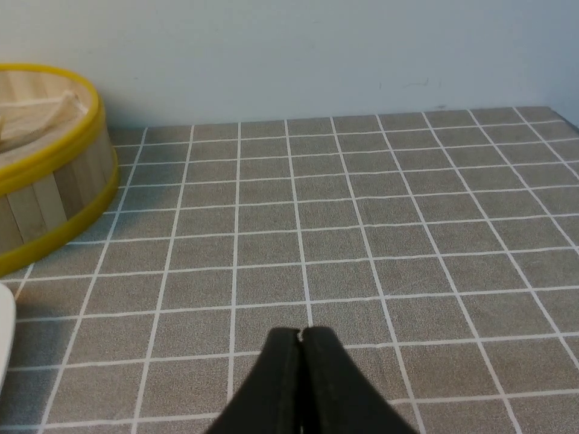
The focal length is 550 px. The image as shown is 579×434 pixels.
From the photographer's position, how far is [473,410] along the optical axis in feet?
0.92

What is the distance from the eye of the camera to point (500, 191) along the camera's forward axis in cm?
45.2

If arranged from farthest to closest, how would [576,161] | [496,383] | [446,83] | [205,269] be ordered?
[446,83] → [576,161] → [205,269] → [496,383]

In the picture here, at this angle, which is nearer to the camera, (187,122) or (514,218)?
(514,218)

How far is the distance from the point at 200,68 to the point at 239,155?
10.2cm

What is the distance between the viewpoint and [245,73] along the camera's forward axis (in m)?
0.55

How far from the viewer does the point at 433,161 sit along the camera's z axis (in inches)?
19.57

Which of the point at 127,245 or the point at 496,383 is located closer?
the point at 496,383

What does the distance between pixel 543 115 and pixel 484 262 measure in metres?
0.26

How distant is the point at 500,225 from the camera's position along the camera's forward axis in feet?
1.36

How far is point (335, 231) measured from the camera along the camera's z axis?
16.26 inches

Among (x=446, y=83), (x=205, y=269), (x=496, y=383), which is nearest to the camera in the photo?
(x=496, y=383)

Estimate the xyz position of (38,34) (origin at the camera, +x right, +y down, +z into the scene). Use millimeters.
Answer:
(-235, -171, 516)

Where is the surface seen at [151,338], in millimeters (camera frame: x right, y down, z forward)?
(-83, 73, 328)

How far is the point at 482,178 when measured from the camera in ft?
1.54

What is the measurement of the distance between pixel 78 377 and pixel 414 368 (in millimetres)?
188

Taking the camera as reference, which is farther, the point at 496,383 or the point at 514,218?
the point at 514,218

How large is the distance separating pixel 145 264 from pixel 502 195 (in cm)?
28.6

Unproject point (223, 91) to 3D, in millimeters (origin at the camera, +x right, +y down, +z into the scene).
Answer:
(-67, -128, 559)

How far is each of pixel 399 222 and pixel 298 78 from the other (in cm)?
21.1

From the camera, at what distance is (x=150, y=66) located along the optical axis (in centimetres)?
53.9

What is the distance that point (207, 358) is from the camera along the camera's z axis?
0.31m

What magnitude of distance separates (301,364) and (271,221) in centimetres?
32.9
